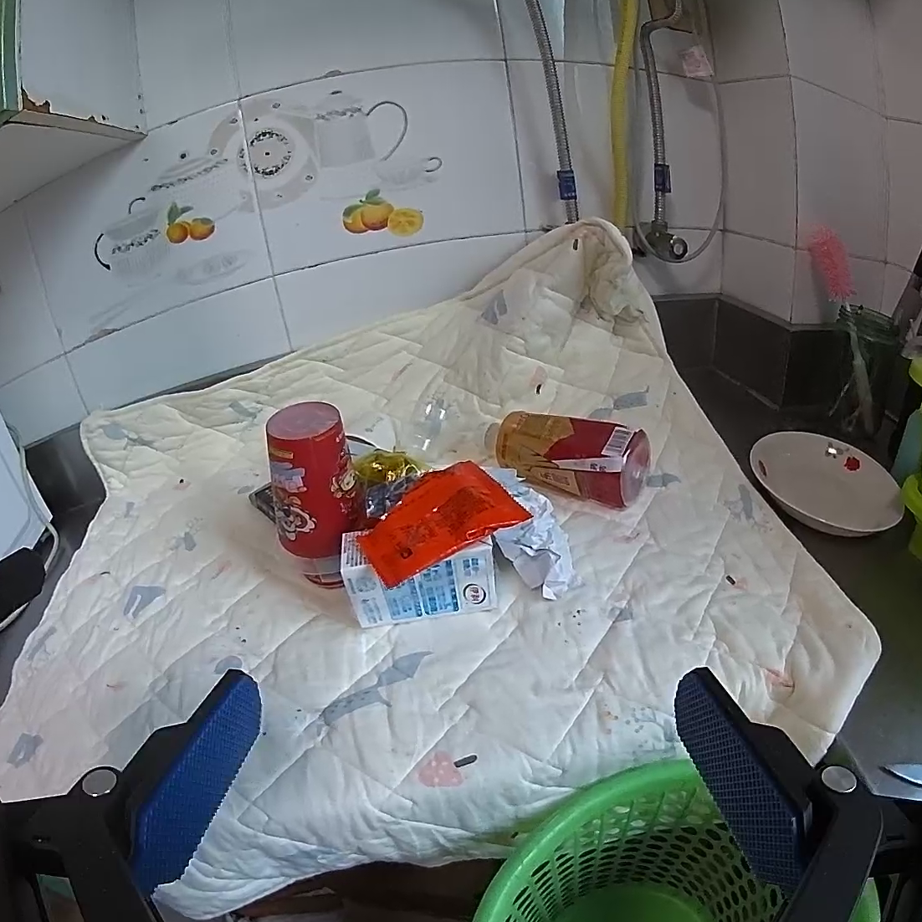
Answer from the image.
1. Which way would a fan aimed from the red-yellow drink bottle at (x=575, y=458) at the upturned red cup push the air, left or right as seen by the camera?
left
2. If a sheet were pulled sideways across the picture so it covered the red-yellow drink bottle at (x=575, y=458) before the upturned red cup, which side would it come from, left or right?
right
